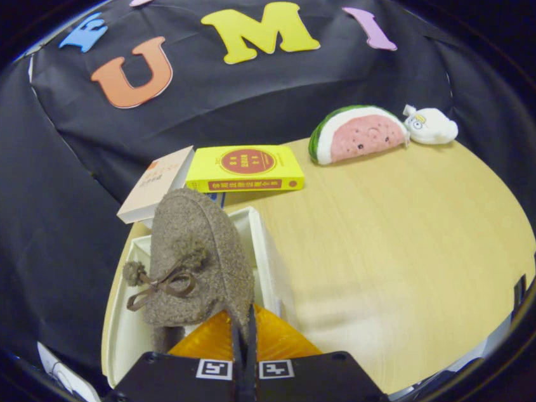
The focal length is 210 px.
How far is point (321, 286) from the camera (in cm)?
30.1
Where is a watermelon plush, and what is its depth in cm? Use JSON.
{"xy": [359, 131], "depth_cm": 41.6}
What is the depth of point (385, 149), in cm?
45.3
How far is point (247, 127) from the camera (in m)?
0.71
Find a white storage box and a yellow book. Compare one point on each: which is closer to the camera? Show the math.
White storage box: pixel (128, 337), depth ≈ 16.8 cm
Yellow book: pixel (247, 167), depth ≈ 46.7 cm
Depths: 16.8 < 46.7
Closer: white storage box
